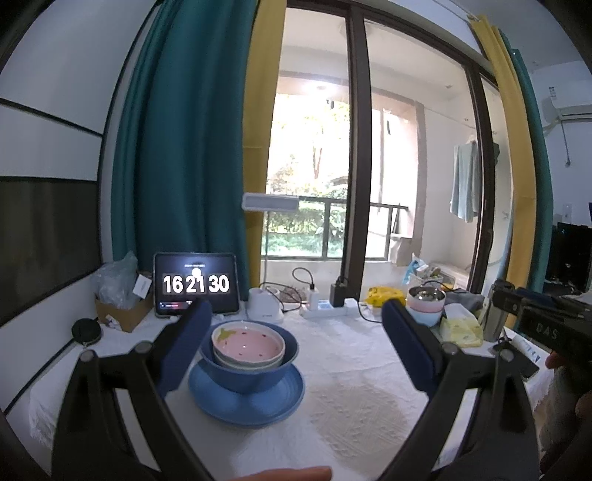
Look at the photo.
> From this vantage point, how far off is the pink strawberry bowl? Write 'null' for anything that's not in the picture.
about 37.5 cm
